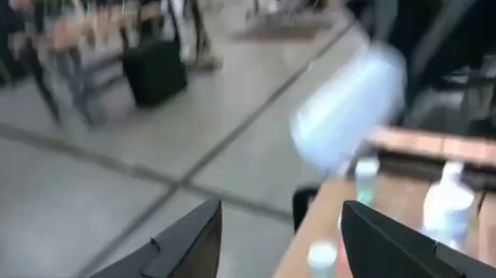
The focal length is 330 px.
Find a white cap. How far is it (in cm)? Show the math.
Location: (322, 253)
Edge pixels: (308, 254), (336, 254)
Size in the image = 336 - 308 = 28 px
Real size ≈ 2.7 cm
Depth = focal length * real size / size in the image = 330 * 2.7 / 28 = 31.8 cm
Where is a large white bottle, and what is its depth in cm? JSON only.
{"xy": [451, 196], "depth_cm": 31.8}
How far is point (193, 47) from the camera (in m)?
4.23
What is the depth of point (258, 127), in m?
2.75
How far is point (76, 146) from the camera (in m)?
2.87
